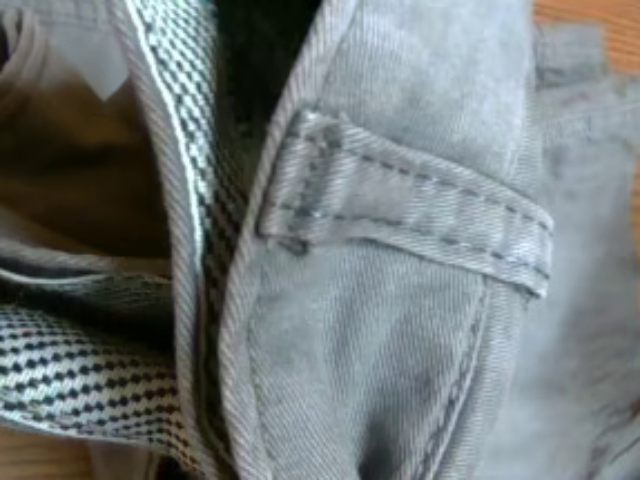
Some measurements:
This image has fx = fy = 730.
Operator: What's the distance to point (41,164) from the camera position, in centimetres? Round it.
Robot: 24 cm
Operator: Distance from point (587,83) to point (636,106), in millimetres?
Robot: 36 mm
